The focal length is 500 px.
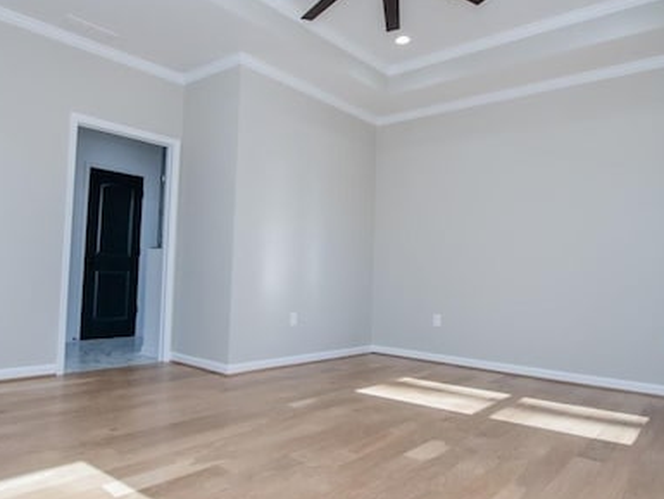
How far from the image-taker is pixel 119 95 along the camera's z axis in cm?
385

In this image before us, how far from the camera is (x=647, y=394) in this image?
3.73m

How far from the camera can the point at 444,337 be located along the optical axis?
4733 millimetres

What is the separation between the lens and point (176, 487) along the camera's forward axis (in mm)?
1749

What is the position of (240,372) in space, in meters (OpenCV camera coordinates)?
(-0.73, 0.96, 3.84)

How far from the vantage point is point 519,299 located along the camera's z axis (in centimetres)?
434

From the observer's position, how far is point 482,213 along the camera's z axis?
15.1ft

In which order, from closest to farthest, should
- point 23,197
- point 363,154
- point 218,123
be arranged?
point 23,197 < point 218,123 < point 363,154

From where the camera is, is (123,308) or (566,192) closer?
(566,192)

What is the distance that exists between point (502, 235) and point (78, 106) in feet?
11.9

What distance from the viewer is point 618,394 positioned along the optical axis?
146 inches

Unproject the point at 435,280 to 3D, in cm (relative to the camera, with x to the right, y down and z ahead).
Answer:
(97, 30, 484)

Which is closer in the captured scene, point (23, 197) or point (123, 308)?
point (23, 197)

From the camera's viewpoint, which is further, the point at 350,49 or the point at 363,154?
the point at 363,154

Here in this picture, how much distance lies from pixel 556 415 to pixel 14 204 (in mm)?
3748

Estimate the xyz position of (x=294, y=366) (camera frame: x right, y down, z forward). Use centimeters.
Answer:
(-34, 101, 425)

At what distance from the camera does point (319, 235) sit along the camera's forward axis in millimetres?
4666

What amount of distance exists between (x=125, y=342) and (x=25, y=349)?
199 centimetres

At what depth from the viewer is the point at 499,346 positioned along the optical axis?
14.5 ft

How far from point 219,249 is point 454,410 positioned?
2.09 m

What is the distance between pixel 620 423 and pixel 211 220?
309cm

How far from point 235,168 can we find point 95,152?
2.52 meters

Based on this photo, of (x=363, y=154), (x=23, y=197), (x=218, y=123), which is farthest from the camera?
(x=363, y=154)
